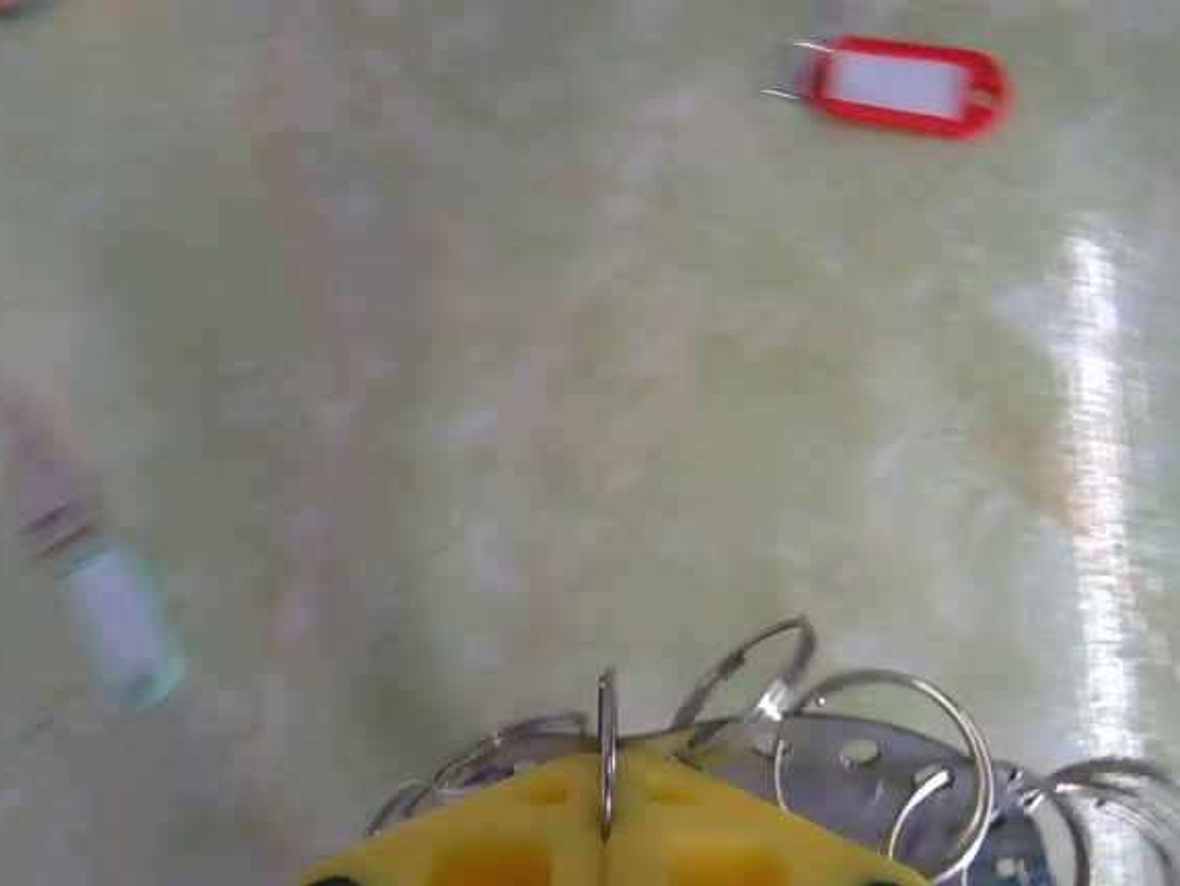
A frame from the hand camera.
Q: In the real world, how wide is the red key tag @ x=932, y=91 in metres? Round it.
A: 0.02 metres
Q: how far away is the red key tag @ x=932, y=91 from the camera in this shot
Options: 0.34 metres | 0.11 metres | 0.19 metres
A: 0.19 metres
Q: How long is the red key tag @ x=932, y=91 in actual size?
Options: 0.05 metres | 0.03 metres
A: 0.05 metres
